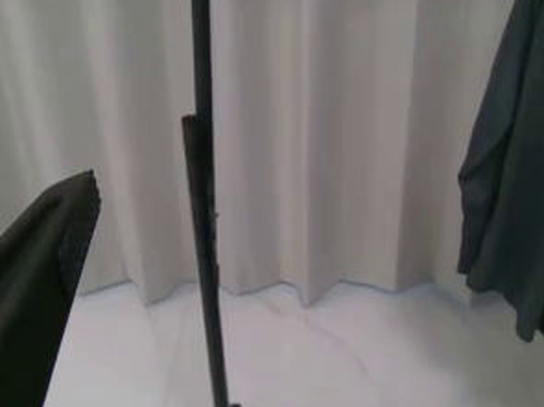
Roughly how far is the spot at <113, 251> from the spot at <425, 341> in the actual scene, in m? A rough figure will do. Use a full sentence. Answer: The spot at <425, 341> lies at a distance from the spot at <113, 251> of about 0.84 m.
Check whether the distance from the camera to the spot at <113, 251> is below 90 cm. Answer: Nope.
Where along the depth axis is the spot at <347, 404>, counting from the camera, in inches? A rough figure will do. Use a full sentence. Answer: The spot at <347, 404> appears at a camera distance of 51 in.
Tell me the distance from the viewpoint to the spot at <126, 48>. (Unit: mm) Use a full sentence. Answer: The spot at <126, 48> sits 1319 mm from the camera.
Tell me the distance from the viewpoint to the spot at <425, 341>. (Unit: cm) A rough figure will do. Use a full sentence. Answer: In this image, the depth of the spot at <425, 341> is roughly 146 cm.
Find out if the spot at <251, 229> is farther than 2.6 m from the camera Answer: Nope.
